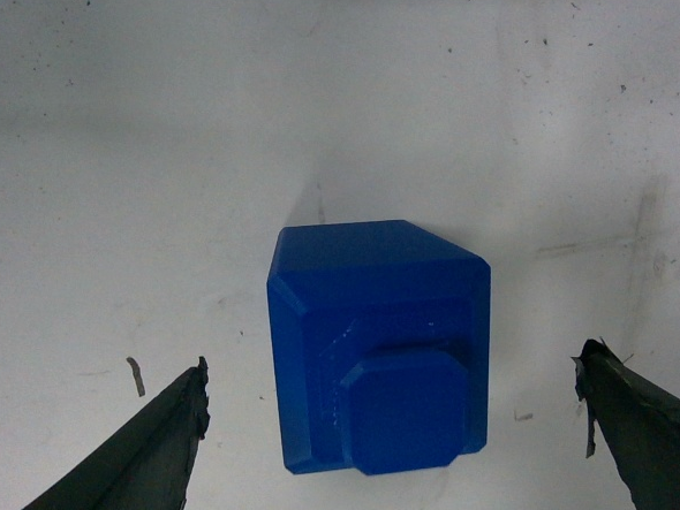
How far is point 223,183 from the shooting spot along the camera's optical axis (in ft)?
0.493

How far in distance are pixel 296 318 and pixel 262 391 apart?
90 millimetres

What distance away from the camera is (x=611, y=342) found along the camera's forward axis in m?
0.182

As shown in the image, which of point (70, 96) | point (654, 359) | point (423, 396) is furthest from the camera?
point (654, 359)

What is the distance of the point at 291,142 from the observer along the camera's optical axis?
0.151 meters

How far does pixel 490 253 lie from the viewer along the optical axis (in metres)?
0.167

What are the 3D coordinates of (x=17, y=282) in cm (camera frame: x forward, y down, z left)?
(14.8, 0.9, 10.5)

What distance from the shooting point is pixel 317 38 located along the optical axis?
0.479ft

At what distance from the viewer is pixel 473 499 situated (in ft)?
0.616

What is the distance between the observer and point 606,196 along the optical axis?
170mm

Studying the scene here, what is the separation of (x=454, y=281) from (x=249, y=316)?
0.292 feet

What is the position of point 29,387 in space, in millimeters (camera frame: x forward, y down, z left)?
(155, 46, 107)

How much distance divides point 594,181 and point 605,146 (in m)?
0.013

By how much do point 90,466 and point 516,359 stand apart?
0.501 feet

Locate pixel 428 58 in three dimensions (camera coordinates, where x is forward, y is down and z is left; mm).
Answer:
(152, -65, -29)

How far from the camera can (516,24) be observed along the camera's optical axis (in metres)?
0.154

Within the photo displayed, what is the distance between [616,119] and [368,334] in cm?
13.7

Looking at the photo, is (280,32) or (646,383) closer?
(646,383)

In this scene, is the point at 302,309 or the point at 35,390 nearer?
the point at 302,309

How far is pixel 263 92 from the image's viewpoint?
0.147m

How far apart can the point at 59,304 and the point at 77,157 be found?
4.9 cm

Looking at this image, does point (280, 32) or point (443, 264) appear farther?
point (280, 32)

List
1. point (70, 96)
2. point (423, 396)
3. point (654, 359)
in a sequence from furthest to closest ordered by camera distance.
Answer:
1. point (654, 359)
2. point (70, 96)
3. point (423, 396)
